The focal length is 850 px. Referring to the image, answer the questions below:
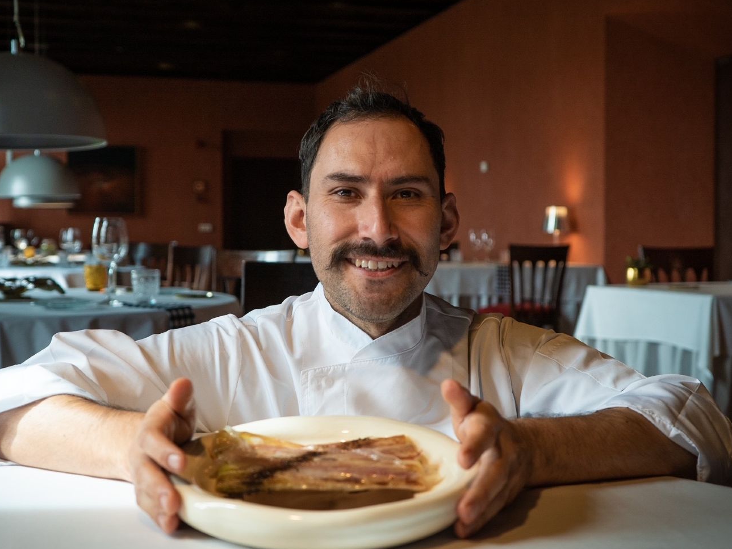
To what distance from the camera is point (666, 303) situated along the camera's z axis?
3.57 meters

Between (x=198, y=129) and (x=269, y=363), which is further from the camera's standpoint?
(x=198, y=129)

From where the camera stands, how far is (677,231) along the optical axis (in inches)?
300

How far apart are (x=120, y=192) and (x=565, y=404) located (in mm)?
12548

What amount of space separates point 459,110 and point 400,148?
8497 mm

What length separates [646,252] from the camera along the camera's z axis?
193 inches

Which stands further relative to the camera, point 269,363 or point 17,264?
point 17,264

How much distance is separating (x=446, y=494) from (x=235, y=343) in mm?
641

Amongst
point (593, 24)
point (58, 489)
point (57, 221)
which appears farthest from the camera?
point (57, 221)

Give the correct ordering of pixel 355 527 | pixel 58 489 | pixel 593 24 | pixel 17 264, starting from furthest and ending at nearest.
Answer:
pixel 593 24
pixel 17 264
pixel 58 489
pixel 355 527

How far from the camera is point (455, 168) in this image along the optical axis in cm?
976

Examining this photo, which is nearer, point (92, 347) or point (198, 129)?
point (92, 347)

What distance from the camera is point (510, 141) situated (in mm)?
8484

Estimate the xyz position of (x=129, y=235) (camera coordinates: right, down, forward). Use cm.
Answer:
(-361, -60, 1289)

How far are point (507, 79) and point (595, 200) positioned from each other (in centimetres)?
183

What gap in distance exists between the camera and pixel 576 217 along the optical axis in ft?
24.9

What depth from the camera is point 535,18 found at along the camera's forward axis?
8.00m

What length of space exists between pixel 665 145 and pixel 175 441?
7.41 m

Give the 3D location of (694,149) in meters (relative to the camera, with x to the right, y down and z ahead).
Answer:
(2.93, -1.11, 7.63)

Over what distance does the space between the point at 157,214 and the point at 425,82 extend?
17.0 ft

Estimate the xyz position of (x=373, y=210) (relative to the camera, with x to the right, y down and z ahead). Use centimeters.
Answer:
(1, -9, 116)

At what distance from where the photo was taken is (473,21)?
899 cm

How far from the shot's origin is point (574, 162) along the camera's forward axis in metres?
7.56
